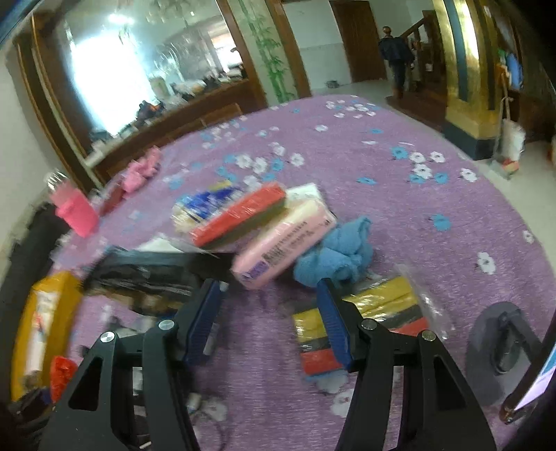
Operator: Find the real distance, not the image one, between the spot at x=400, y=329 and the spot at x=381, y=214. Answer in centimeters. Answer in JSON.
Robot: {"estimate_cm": 11.6}
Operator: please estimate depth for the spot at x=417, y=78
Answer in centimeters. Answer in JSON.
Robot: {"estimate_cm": 188.6}
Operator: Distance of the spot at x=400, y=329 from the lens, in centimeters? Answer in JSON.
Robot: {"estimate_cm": 9.2}
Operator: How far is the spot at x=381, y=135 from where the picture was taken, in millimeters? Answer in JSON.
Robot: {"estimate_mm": 279}
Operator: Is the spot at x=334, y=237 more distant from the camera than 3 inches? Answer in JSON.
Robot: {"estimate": true}
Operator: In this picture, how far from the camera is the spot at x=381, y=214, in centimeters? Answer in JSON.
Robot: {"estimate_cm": 18.0}
